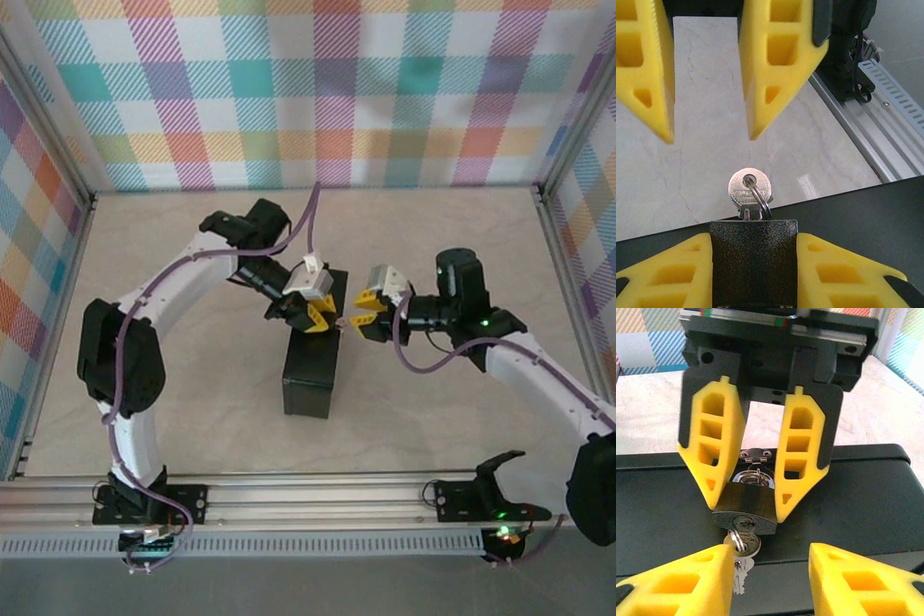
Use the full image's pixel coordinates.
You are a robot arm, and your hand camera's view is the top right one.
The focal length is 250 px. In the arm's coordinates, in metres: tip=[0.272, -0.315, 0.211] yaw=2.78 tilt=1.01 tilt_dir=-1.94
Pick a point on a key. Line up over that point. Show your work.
Key: at (749, 188)
Where the gripper would land: (755, 250)
Gap right in the image: about -0.001 m
Gap up in the image: about 0.021 m
Image right, in the arm's axes = (cos(yaw), sin(yaw)) = (cos(2.78), sin(2.78)) = (-0.935, 0.354)
Image up, in the arm's axes = (-sin(yaw), cos(yaw)) = (-0.354, -0.935)
Move = gap right * image right + gap up * image up = -0.001 * (-0.935, 0.354) + 0.021 * (-0.354, -0.935) = (-0.006, -0.020) m
Target = tip + move = (0.272, -0.315) + (-0.006, -0.020) = (0.266, -0.335) m
Distance to move = sqrt((-0.006)^2 + (-0.020)^2) = 0.021 m
Lined up already (within 0.02 m)? 0.021 >= 0.02, so no
